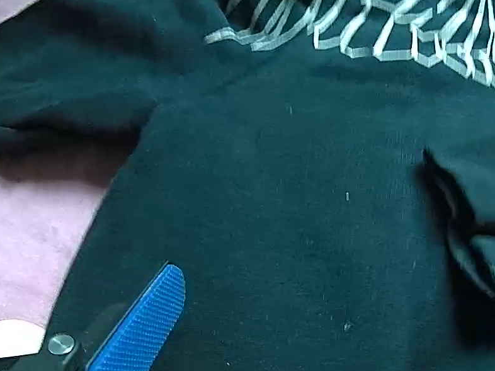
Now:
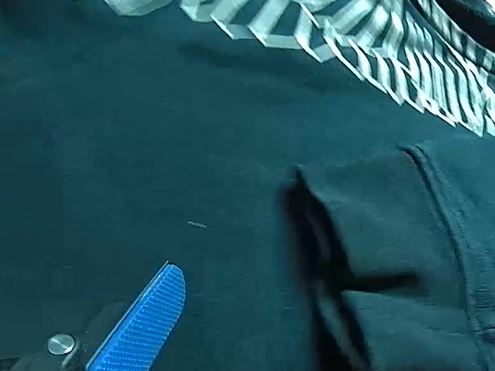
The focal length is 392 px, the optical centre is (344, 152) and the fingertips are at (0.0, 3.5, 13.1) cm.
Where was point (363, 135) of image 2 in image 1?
[476, 119]
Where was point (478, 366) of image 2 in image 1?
out of view
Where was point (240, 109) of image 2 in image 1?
[369, 109]
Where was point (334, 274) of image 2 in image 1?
[464, 227]
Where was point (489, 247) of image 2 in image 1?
out of view
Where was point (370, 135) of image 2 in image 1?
[483, 118]
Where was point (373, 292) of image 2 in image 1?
out of view
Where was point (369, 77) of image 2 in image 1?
[474, 75]
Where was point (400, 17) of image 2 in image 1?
[494, 20]
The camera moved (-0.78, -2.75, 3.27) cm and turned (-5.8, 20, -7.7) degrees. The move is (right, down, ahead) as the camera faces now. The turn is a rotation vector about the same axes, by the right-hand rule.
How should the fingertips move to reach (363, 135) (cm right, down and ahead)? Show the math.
In image 1: (476, 119)
Lens distortion: small
Corrected for the turn = (476, 119) rotated by (5.8, -20, 7.7) degrees = (341, 90)
Shift in y = 90 − 135 = -45 px
Pixels from centre = 90 − 152 = -62 px
Depth = (focal length × move down − pixels from centre × move ahead) ÷ shift = (392 × (-2.75) − (-62) × 3.27) ÷ (-45) = (-1078 − (-202.74)) ÷ (-45) = -875.26 ÷ (-45) = 19.5 cm
Right of the camera = (x − centre x) × depth ÷ focal length = (363 − 344) × 19.5 ÷ 392 = 0.9 cm
Down from the camera = (y − centre y) × depth ÷ focal length = (135 − 152) × 19.5 ÷ 392 = -0.8 cm
Offset = (right, down, depth) − fingertips = (0.9, -0.8, 19.5) − (0.0, 3.5, 13.1) = (0.9, -4.3, 6.4) cm
Between the fingers? no
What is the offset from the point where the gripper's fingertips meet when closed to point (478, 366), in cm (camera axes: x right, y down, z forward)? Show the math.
In image 1: out of view, so can't triangulate
Depth by eye ≈ 14.1 cm
Right of the camera ≈ 5.7 cm
Down from the camera ≈ 9.1 cm
Offset = (right, down, depth) − fingertips = (5.7, 9.1, 14.1) − (0.0, 3.5, 13.1) = (5.7, 5.6, 1.0) cm
Between the fingers? no
